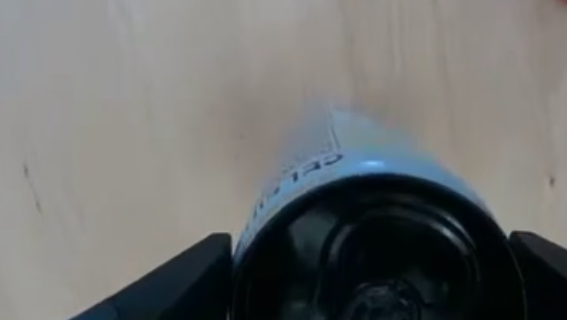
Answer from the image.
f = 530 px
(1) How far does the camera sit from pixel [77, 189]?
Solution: about 25.8 cm
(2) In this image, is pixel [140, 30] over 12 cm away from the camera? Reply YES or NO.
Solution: YES
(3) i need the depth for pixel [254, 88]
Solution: about 24.9 cm
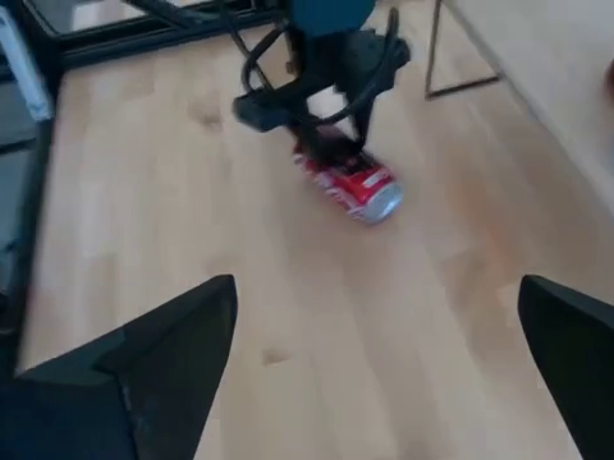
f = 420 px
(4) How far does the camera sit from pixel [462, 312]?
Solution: about 38.9 cm
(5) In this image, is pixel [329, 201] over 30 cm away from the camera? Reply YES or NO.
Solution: YES
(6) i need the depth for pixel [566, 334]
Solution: about 8.6 cm
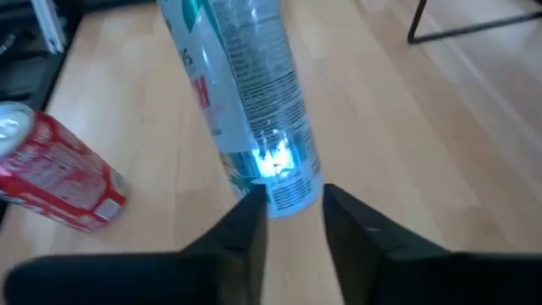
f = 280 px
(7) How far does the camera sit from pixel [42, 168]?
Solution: about 19.4 cm
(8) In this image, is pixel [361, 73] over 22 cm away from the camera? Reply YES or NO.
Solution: YES
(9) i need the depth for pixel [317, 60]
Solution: about 37.5 cm
